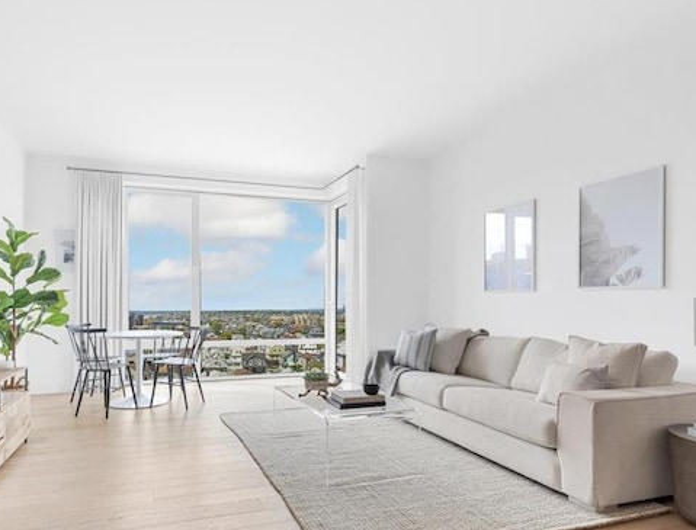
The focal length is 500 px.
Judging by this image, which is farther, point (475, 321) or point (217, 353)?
point (217, 353)

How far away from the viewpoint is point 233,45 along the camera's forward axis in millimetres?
3373

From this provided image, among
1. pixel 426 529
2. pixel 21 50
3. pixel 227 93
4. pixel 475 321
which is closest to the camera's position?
pixel 426 529

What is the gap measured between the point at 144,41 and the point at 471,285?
374 centimetres

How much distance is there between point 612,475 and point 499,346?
5.99 feet

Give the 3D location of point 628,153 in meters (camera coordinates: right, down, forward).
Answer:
(1.96, -0.78, 3.72)

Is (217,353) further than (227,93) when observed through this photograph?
Yes

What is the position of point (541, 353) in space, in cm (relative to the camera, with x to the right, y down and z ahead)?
(146, 68, 387)

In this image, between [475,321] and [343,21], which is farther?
[475,321]

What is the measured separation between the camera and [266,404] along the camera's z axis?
4.97m

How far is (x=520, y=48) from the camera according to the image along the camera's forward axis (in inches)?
141

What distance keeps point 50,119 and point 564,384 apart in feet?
15.9

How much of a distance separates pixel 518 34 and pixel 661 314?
2059 mm

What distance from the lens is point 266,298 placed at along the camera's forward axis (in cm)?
680

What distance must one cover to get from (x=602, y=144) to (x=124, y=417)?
456 centimetres

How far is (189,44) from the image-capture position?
333 cm

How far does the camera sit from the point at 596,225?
391 cm

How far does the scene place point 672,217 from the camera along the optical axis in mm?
3418

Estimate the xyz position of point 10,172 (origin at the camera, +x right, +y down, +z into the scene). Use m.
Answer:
(-3.50, -0.96, 4.93)

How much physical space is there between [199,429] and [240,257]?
3080 millimetres

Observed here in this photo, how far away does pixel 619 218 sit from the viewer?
3739 millimetres

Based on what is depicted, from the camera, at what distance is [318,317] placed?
7126 mm

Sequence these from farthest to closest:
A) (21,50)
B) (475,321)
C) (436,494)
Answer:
(475,321) → (21,50) → (436,494)
